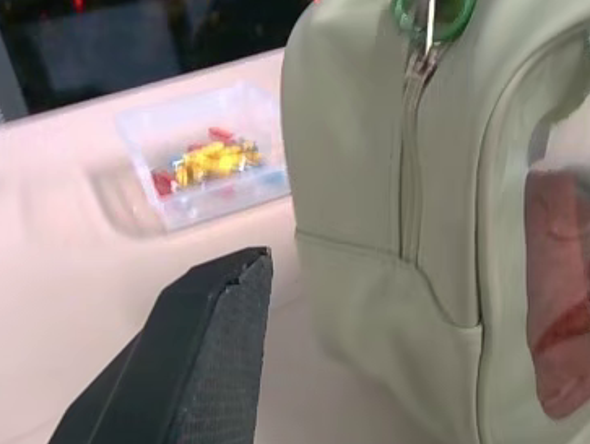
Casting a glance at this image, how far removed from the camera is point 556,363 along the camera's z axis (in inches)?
7.42

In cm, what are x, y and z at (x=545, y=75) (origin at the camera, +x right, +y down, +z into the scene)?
(6.0, -3.6, 14.9)

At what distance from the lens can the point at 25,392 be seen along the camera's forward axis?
11.18 inches

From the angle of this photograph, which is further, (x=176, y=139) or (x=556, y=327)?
(x=176, y=139)

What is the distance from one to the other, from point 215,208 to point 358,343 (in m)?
0.200

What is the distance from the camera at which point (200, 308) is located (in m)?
0.076

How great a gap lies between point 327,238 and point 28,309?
0.198 metres

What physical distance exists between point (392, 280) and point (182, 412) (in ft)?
0.433

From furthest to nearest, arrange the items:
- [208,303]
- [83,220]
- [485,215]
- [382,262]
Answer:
[83,220] → [382,262] → [485,215] → [208,303]

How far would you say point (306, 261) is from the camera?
8.78 inches

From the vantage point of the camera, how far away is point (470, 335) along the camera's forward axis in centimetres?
16.6

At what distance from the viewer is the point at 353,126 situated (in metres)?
0.187

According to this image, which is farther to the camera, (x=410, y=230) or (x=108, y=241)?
(x=108, y=241)

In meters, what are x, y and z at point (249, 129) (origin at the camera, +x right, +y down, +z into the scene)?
(-0.033, -0.070, 0.490)

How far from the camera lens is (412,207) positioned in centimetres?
17.4

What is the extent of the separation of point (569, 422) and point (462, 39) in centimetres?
13.1

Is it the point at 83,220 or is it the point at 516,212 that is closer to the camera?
the point at 516,212

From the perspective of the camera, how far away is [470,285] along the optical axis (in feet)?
0.524

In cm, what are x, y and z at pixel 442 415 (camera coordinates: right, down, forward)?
(4.5, 5.9, 19.1)

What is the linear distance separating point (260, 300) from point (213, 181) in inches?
13.28

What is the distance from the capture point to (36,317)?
0.333 metres

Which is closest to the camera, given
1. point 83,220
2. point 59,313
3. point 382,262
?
point 382,262

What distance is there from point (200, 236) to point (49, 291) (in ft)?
0.276
